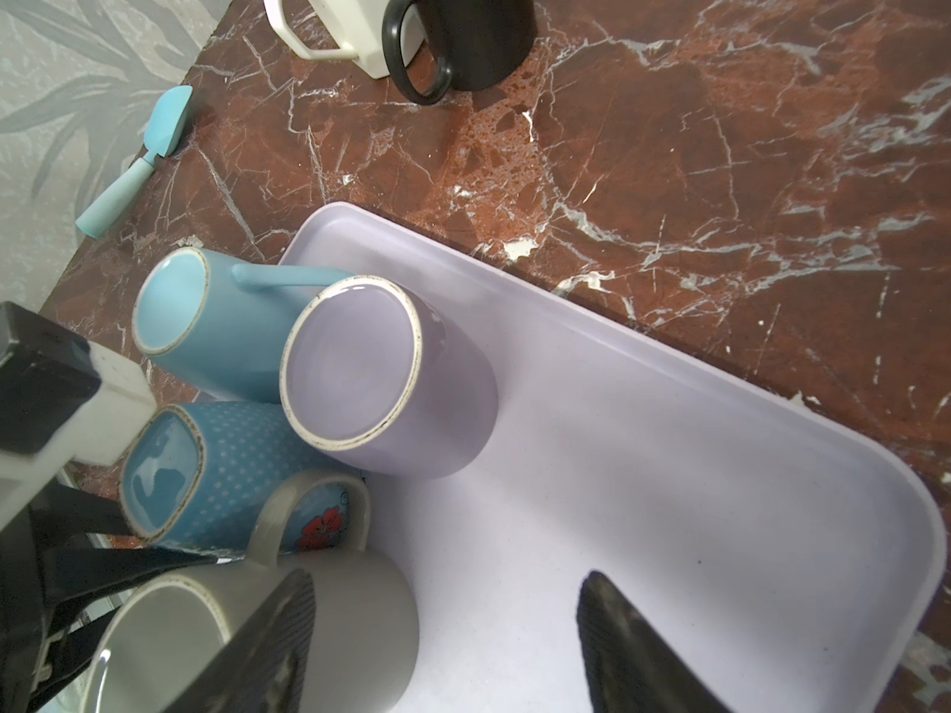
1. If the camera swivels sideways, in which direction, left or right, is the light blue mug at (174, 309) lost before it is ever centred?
Right.
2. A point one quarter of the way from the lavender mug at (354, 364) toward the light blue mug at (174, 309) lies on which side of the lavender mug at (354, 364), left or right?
Left.
